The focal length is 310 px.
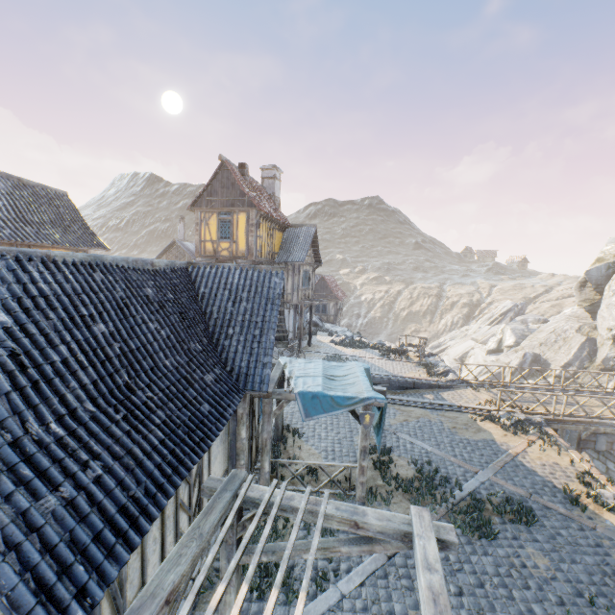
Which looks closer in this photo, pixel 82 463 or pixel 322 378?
pixel 82 463

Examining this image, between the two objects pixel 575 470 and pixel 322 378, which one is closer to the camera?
pixel 322 378

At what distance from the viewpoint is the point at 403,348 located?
23.5m

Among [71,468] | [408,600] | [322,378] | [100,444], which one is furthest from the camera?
[322,378]

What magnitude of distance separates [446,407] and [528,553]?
810cm

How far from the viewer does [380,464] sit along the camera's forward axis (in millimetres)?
10016

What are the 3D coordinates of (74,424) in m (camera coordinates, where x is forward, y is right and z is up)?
(3.51, -2.66, -1.33)

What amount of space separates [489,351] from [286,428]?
3970 centimetres

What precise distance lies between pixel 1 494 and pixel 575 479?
1426 cm

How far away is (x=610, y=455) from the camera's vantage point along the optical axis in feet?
48.6

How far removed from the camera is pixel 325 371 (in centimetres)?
1021

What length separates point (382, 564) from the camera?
6781 mm

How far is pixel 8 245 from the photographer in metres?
12.0

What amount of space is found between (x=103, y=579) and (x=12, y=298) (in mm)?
3365

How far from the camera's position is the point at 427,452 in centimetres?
1132

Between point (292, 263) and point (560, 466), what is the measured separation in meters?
17.9

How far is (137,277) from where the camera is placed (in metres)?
6.70

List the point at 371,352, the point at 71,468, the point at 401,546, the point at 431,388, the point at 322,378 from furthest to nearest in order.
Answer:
1. the point at 371,352
2. the point at 431,388
3. the point at 322,378
4. the point at 401,546
5. the point at 71,468

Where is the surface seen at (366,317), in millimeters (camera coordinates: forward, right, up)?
(67062, 12889, -2200)

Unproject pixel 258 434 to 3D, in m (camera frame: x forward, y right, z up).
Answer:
(9.78, -1.54, -4.05)

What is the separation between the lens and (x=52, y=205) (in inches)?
600

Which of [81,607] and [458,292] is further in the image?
[458,292]

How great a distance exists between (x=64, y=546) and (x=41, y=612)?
0.44 m
